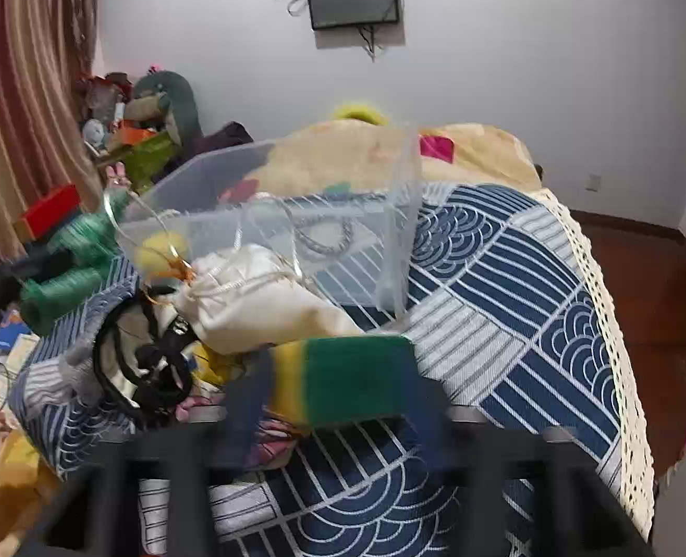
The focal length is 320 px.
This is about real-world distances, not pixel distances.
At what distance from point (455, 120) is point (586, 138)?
0.715m

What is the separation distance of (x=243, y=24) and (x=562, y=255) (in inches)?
68.39

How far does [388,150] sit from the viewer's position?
289 mm

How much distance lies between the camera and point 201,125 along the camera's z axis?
160.6cm

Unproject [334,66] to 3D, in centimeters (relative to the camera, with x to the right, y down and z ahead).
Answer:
(-3.1, -100.3, 129.0)

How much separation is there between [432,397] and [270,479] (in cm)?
9.1

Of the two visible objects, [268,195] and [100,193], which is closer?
[268,195]

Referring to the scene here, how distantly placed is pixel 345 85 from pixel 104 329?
152.2cm

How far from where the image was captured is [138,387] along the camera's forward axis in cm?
12.1

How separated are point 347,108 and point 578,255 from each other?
4.797ft

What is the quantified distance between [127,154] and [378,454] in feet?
5.601

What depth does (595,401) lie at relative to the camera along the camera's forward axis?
0.376ft

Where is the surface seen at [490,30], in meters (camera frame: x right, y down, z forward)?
(0.665, -1.095, 1.000)

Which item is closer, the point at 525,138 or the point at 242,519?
the point at 242,519

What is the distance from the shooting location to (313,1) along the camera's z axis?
1.027 metres

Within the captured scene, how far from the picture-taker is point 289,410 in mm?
100

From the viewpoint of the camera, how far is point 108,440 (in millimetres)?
60

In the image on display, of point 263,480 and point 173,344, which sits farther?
point 173,344

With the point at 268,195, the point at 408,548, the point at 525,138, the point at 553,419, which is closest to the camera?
the point at 408,548

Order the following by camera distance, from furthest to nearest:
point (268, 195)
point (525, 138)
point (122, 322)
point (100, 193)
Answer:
point (100, 193), point (525, 138), point (268, 195), point (122, 322)

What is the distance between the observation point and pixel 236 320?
0.136 m

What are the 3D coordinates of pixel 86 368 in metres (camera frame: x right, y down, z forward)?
(-0.193, 0.069, 0.180)

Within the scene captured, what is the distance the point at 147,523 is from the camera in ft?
0.339
